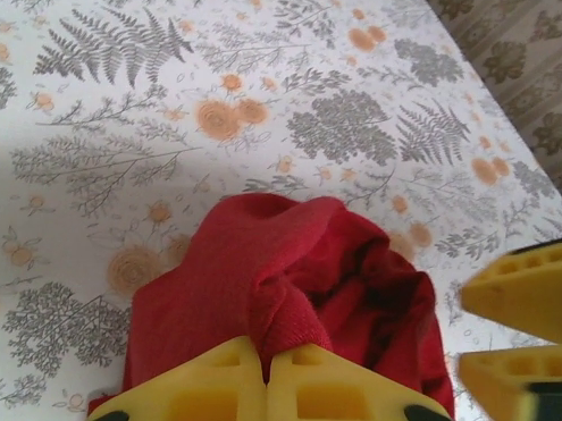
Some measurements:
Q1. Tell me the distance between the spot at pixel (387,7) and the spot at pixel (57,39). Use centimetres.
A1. I'd say 49.2 cm.

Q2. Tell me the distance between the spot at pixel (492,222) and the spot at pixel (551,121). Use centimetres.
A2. I'd say 26.0 cm.

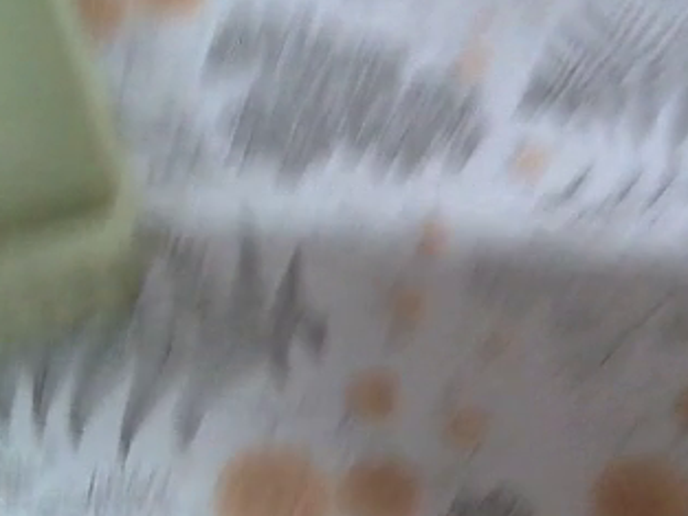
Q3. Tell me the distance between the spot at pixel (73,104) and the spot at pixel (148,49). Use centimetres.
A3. I'd say 4.3 cm.

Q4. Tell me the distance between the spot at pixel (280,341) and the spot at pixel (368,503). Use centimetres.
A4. I'd say 7.4 cm.

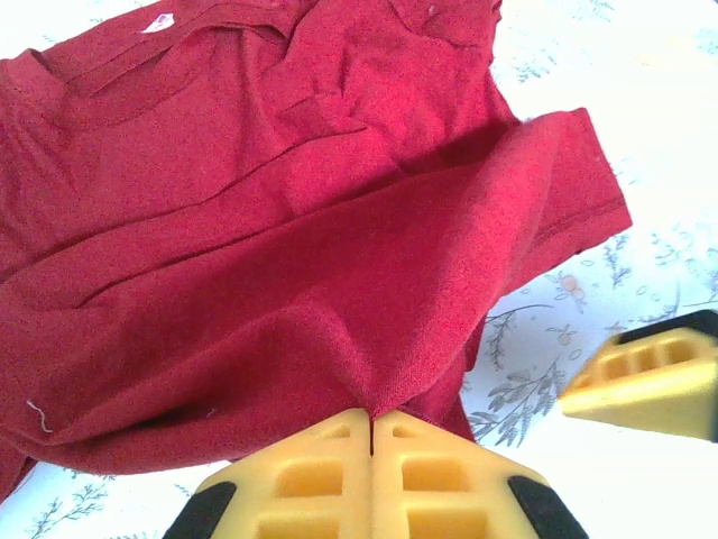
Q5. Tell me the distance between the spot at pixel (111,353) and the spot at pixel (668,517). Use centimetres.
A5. I'd say 35.1 cm.

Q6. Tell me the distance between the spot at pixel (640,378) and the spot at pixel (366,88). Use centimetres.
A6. I'd say 26.9 cm.

